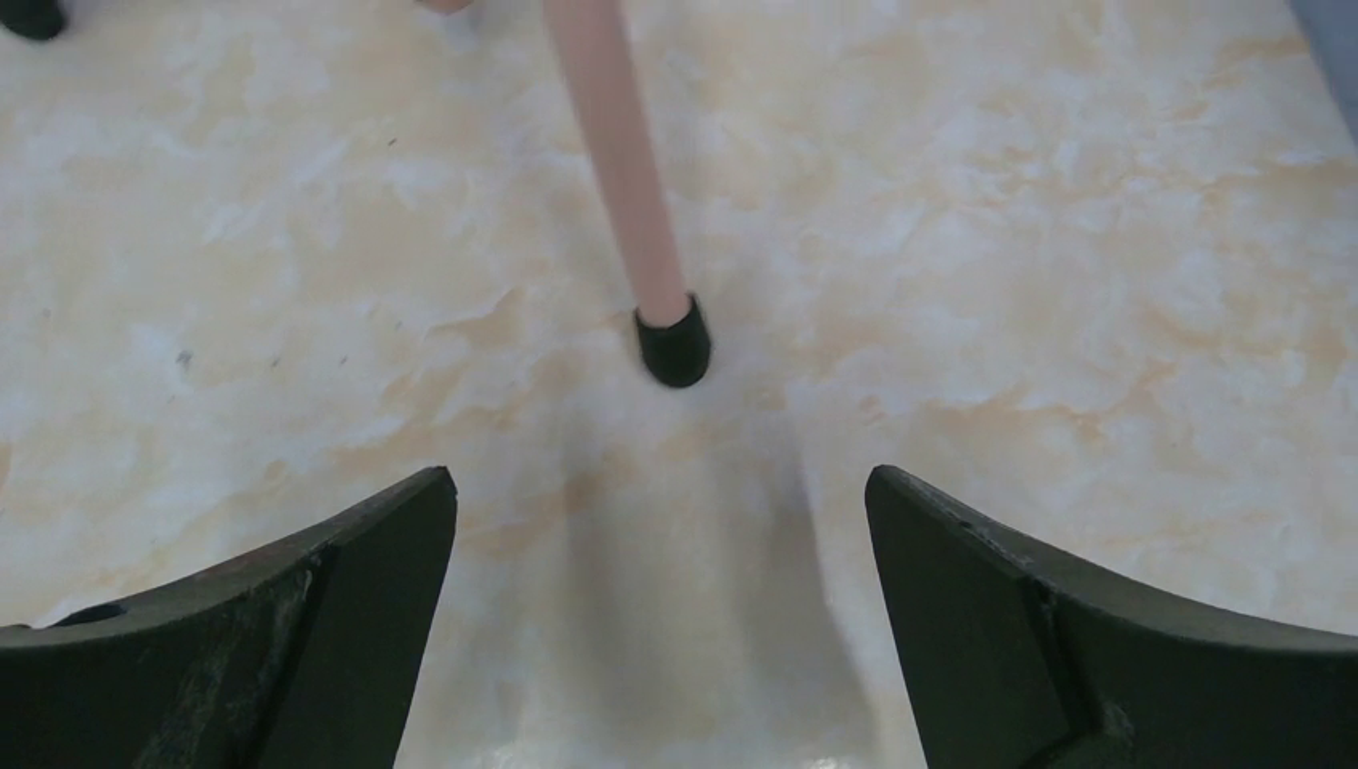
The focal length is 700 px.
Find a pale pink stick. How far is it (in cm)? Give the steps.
Location: (625, 185)
Endpoints: (595, 167), (651, 149)
Span in pixels = sqrt((651 - 595)^2 + (167 - 149)^2) = 59 px
Actual span: about 1.2 cm
Depth = focal length * actual span / span in pixels = 700 * 1.2 / 59 = 14.2 cm
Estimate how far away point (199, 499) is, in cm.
18.5
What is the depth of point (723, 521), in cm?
18.8
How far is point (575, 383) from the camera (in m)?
0.198
